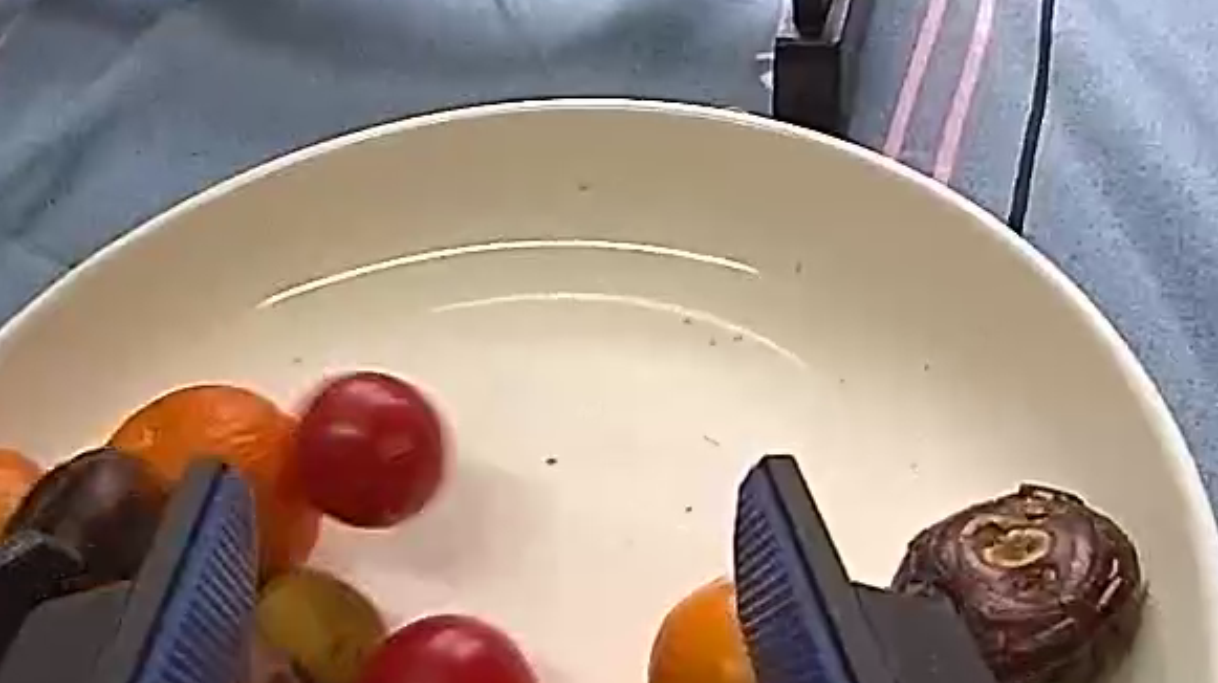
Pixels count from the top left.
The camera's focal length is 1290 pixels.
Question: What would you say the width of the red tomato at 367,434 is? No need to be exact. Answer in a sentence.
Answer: The physical width of the red tomato at 367,434 comes out to 0.03m.

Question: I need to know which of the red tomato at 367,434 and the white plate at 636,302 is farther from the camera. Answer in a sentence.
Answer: Given the red tomato at 367,434 and the white plate at 636,302, the farther one from the lens is the white plate.

